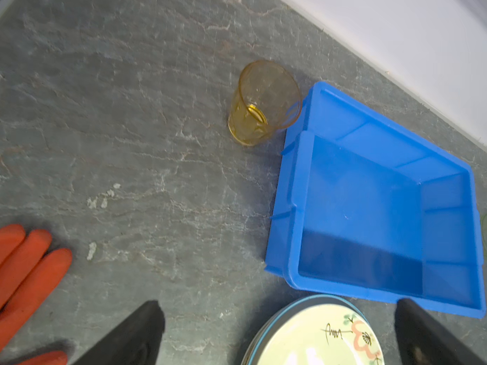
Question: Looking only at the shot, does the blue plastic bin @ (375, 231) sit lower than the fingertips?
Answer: Nope.

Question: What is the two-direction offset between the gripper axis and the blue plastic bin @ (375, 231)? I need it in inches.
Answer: It's 7.4 inches to the right and 7.2 inches down in the gripper's frame.

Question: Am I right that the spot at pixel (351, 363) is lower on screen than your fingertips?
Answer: Yep.

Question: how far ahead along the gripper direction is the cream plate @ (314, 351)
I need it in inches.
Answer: 4.7 inches along the approach axis.

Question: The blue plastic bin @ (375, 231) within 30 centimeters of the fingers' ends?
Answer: Nope

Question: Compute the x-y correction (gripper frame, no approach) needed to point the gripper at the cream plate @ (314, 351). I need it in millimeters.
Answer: The in-plane displacement from the gripper axis to the cream plate @ (314, 351) amounts to 56 millimeters to the right and 235 millimeters down.

